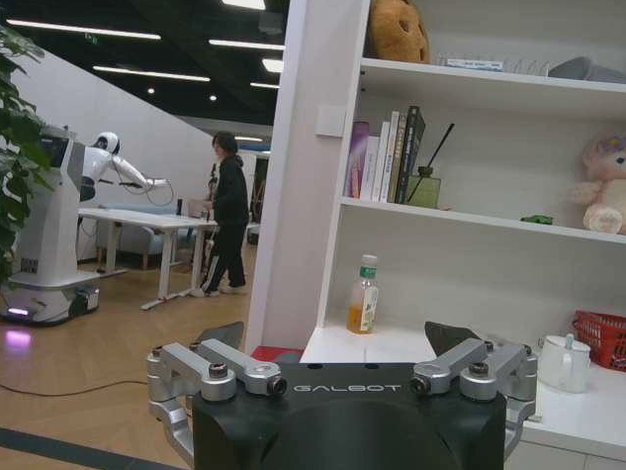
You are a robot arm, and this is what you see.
Query: I need the actual distance from the tiny green toy at pixel (537,220) to the small green-capped bottle at pixel (364,293), not the on-screen one. A rough figure will do.
Result: About 47cm.
Query: Is pixel (416,175) nearer than 200cm to the camera or not? Answer yes or no.
Result: Yes
Query: Which is nearer to us in this shot, pixel (128,364) or the small green-capped bottle at pixel (364,293)?
Result: The small green-capped bottle at pixel (364,293) is nearer the lens.
Query: The tiny green toy at pixel (537,220) is how far from the camera? A rough figure will do.
Result: Estimated at 97cm.
Query: Depth-wise, pixel (41,222) or pixel (381,320): which comes first?
Result: Pixel (381,320) is the nearer one.
